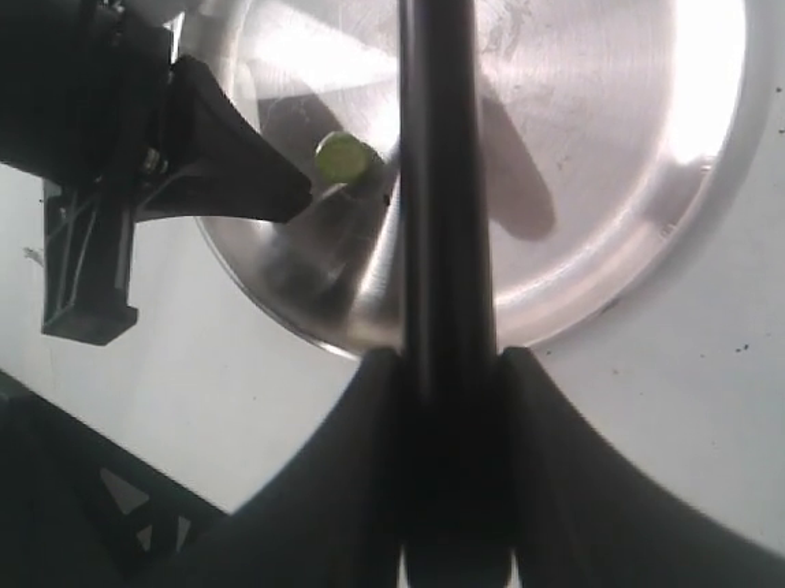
Is the vegetable seen at 345,157 located up or down from the shiny plate seen at 611,40, as seen in the picture?
(A) down (B) up
A
Someone wants to drag the shiny plate seen at 611,40 to the vegetable seen at 345,157. Do they drag it right or left in the picture?
(A) right (B) left
B
Assess: is the vegetable seen at 345,157 too wide for a finger spread of 1 centimeter?
(A) Yes (B) No
A
